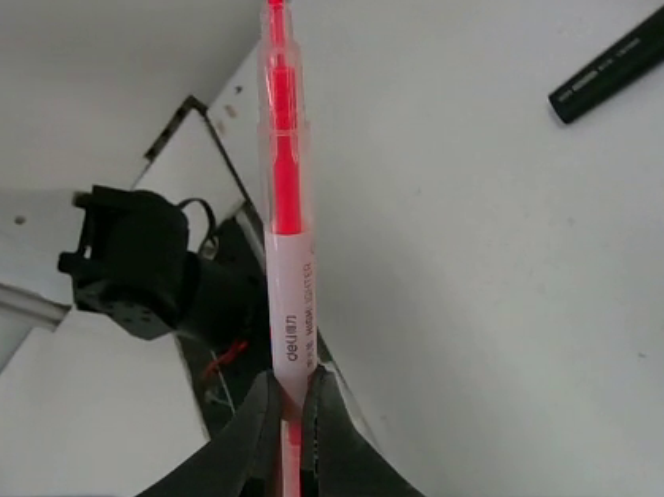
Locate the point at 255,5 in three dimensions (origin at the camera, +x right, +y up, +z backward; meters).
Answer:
(-0.081, 0.256, -0.684)

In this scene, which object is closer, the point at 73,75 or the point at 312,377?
the point at 312,377

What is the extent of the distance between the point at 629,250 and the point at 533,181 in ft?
0.246

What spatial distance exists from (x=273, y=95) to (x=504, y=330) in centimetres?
25.8

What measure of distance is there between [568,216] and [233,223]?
1.018 feet

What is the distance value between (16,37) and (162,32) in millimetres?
140

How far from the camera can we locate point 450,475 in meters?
0.325

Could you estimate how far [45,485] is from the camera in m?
0.634

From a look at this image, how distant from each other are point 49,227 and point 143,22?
341 millimetres

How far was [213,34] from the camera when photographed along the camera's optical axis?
2.248 ft

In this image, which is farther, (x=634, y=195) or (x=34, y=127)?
(x=34, y=127)

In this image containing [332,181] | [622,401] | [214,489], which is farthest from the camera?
[332,181]

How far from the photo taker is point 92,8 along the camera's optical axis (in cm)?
62.9

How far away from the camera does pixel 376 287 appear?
417mm

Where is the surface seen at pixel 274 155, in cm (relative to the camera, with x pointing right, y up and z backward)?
(-1.0, 1.7, -11.5)

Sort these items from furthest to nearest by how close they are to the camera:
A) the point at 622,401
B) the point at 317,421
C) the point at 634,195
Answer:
1. the point at 634,195
2. the point at 622,401
3. the point at 317,421

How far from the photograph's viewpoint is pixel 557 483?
28.6 centimetres

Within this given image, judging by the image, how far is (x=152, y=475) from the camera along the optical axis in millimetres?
508

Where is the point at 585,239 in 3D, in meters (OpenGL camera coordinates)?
(0.131, 0.004, -0.327)

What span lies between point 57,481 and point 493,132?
21.17 inches

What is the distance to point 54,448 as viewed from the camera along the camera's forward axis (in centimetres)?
64.8

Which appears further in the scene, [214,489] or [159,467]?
[159,467]

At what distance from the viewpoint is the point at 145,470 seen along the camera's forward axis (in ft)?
1.710
